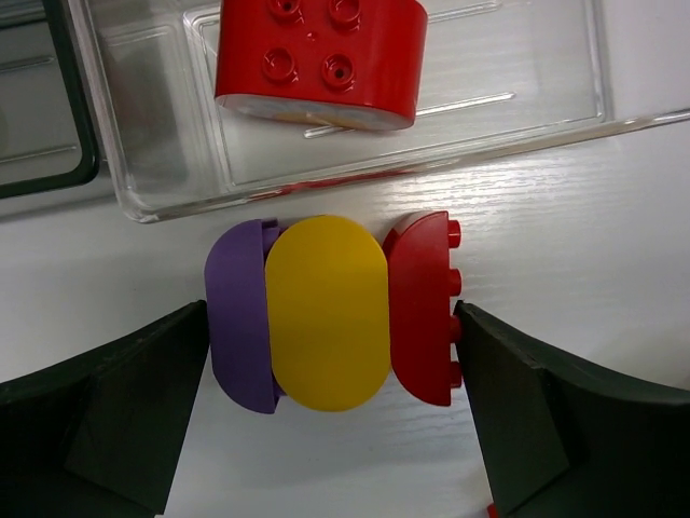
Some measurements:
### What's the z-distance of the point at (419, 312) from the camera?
About 13.3 cm from the camera.

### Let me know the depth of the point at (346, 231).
Maybe 13.0 cm.

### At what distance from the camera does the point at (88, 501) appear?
About 8.2 cm from the camera.

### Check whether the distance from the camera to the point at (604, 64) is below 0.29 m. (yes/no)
Yes

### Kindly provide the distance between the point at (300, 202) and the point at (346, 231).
Straight line: 3.7 cm.

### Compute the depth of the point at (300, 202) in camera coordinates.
16.0 cm.

